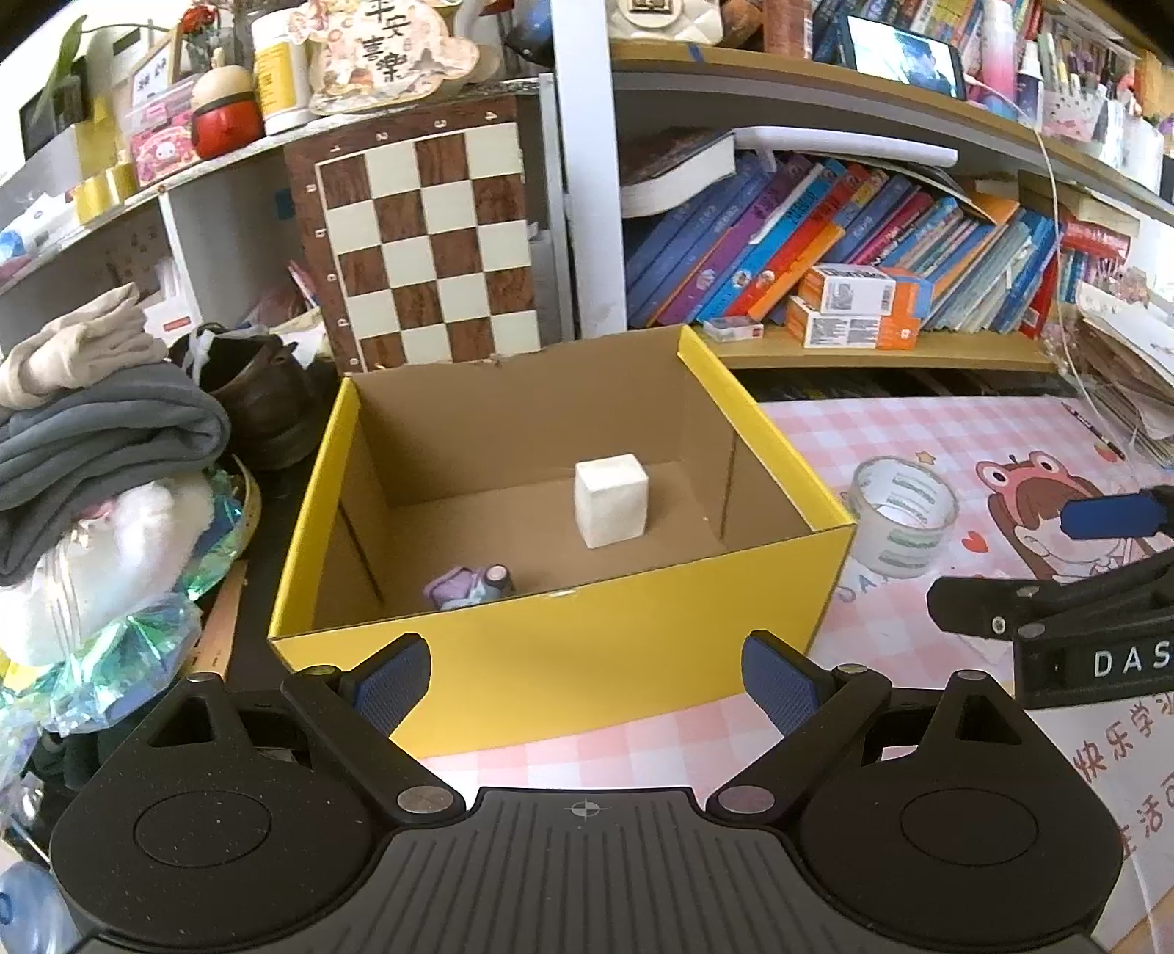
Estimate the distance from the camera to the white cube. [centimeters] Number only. 33.6
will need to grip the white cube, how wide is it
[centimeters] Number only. 4.7
